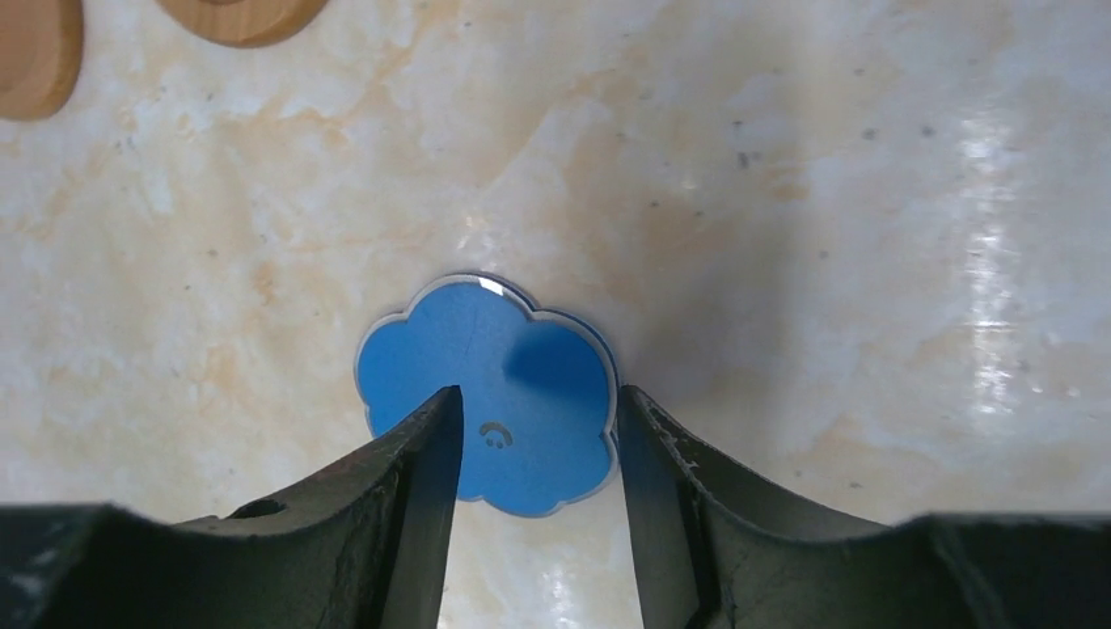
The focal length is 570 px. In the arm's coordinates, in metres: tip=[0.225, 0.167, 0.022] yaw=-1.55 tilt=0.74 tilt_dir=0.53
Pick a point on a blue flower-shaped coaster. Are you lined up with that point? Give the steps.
Blue flower-shaped coaster: pixel (472, 340)
Where the gripper would land, going straight down: (556, 383)
Error right in the image ≈ -0.027 m
Error up in the image ≈ 0.010 m
Image right, in the arm's axes = (cos(yaw), sin(yaw)) = (cos(-1.55), sin(-1.55)) = (0.021, -1.000)
Image up, in the arm's axes = (-sin(yaw), cos(yaw)) = (1.000, 0.021)
Move = error right × image right + error up × image up = -0.027 × (0.021, -1.000) + 0.010 × (1.000, 0.021) = (0.009, 0.027) m
Goal = tip + move = (0.225, 0.167) + (0.009, 0.027) = (0.234, 0.194) m
Length of the move = √(0.009² + 0.027²) = 0.028 m
Lined up (within 0.02 m)? 0.028 ≥ 0.02, so no
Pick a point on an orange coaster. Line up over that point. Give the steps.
Orange coaster: pixel (218, 26)
Where the gripper would land, going straight down: (556, 383)
Error right in the image ≈ -0.104 m
Error up in the image ≈ 0.099 m
Image right, in the arm's axes = (cos(yaw), sin(yaw)) = (cos(-1.55), sin(-1.55)) = (0.021, -1.000)
Image up, in the arm's axes = (-sin(yaw), cos(yaw)) = (1.000, 0.021)
Move = error right × image right + error up × image up = -0.104 × (0.021, -1.000) + 0.099 × (1.000, 0.021) = (0.097, 0.106) m
Goal = tip + move = (0.225, 0.167) + (0.097, 0.106) = (0.322, 0.273) m
Length of the move = √(0.097² + 0.106²) = 0.144 m
Lined up before the move (within 0.02 m)? 0.144 ≥ 0.02, so no
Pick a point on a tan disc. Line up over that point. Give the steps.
Tan disc: pixel (47, 51)
Where the gripper would land, going straight down: (556, 383)
Error right in the image ≈ -0.187 m
Error up in the image ≈ 0.099 m
Image right, in the arm's axes = (cos(yaw), sin(yaw)) = (cos(-1.55), sin(-1.55)) = (0.021, -1.000)
Image up, in the arm's axes = (-sin(yaw), cos(yaw)) = (1.000, 0.021)
Move = error right × image right + error up × image up = -0.187 × (0.021, -1.000) + 0.099 × (1.000, 0.021) = (0.095, 0.189) m
Goal = tip + move = (0.225, 0.167) + (0.095, 0.189) = (0.320, 0.356) m
Length of the move = √(0.095² + 0.189²) = 0.212 m
Lined up before the move (within 0.02 m)? 0.212 ≥ 0.02, so no
